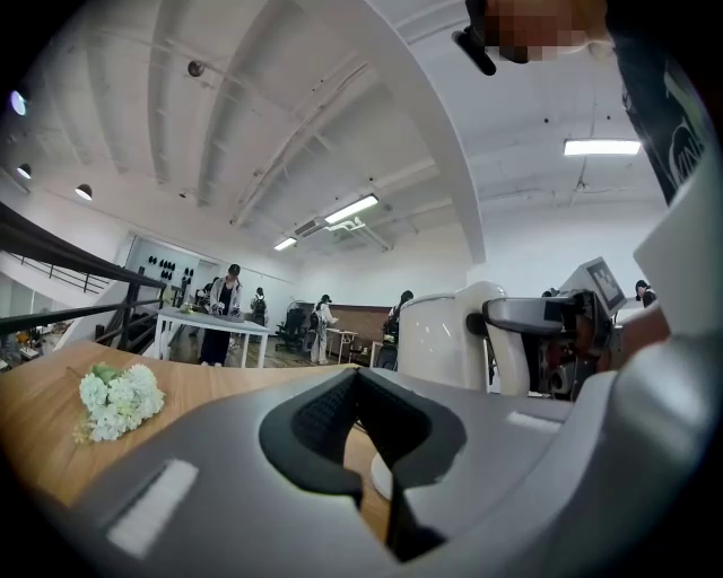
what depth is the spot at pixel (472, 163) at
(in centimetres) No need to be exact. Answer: about 195 centimetres
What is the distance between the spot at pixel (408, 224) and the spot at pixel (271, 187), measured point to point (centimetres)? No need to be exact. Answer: about 322 centimetres
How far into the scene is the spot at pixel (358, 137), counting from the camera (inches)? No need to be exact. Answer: about 83 inches
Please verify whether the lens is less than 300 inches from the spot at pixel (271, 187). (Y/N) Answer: Y
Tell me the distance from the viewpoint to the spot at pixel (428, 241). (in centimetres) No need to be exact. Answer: about 364 centimetres
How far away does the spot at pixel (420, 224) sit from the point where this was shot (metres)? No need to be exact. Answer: about 3.63 metres
